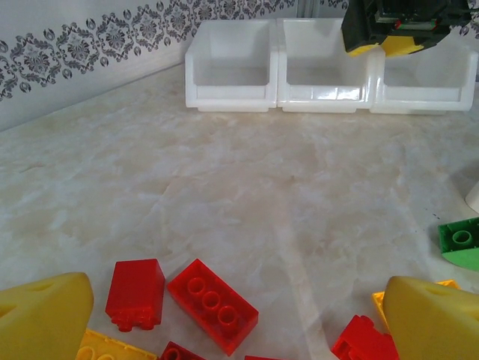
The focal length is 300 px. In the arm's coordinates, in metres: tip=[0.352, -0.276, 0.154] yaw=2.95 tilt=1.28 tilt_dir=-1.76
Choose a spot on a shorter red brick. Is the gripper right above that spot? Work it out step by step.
Shorter red brick: pixel (136, 293)
Spot straight below the gripper: below the picture
Gap right in the picture ≈ -0.071 m
Gap up in the picture ≈ 0.053 m
Picture right, in the arm's axes = (cos(yaw), sin(yaw)) = (cos(2.95), sin(2.95)) = (-0.982, 0.190)
Picture up, in the arm's axes = (-sin(yaw), cos(yaw)) = (-0.190, -0.982)
Move = gap right × picture right + gap up × picture up = -0.071 × (-0.982, 0.190) + 0.053 × (-0.190, -0.982) = (0.060, -0.066) m
Target = tip + move = (0.352, -0.276) + (0.060, -0.066) = (0.412, -0.342) m
Distance to move = √(0.060² + (-0.066)²) = 0.089 m
Lined up (within 0.02 m)? 0.089 ≥ 0.02, so no
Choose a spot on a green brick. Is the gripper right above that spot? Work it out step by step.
Green brick: pixel (463, 240)
Spot straight below the gripper: below the picture
Gap right in the picture ≈ 0.192 m
Gap up in the picture ≈ 0.104 m
Picture right, in the arm's axes = (cos(yaw), sin(yaw)) = (cos(2.95), sin(2.95)) = (-0.982, 0.190)
Picture up, in the arm's axes = (-sin(yaw), cos(yaw)) = (-0.190, -0.982)
Move = gap right × picture right + gap up × picture up = 0.192 × (-0.982, 0.190) + 0.104 × (-0.190, -0.982) = (-0.208, -0.066) m
Target = tip + move = (0.352, -0.276) + (-0.208, -0.066) = (0.144, -0.342) m
Distance to move = √((-0.208)² + (-0.066)²) = 0.218 m
Lined up (within 0.02 m)? 0.218 ≥ 0.02, so no
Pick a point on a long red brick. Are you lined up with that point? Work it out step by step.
Long red brick: pixel (212, 305)
Spot straight below the gripper: below the picture
Gap right in the picture ≈ -0.018 m
Gap up in the picture ≈ 0.051 m
Picture right, in the arm's axes = (cos(yaw), sin(yaw)) = (cos(2.95), sin(2.95)) = (-0.982, 0.190)
Picture up, in the arm's axes = (-sin(yaw), cos(yaw)) = (-0.190, -0.982)
Move = gap right × picture right + gap up × picture up = -0.018 × (-0.982, 0.190) + 0.051 × (-0.190, -0.982) = (0.008, -0.054) m
Target = tip + move = (0.352, -0.276) + (0.008, -0.054) = (0.360, -0.330) m
Distance to move = √(0.008² + (-0.054)²) = 0.055 m
Lined up (within 0.02 m)? 0.055 ≥ 0.02, so no
